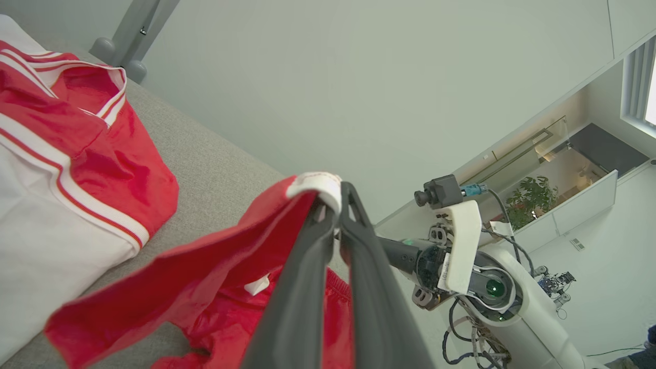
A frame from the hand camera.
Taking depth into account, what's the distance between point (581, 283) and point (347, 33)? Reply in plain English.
distance from point (581, 283) to point (347, 33) is roughly 351.8 centimeters

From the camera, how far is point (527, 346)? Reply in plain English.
The range from the camera to point (527, 346) is 20.8 centimeters.

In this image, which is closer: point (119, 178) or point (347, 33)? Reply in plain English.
Of point (119, 178) and point (347, 33), nearest the camera position is point (119, 178).

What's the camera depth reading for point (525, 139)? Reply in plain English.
From where the picture was taken, point (525, 139) is about 312.2 centimeters away.

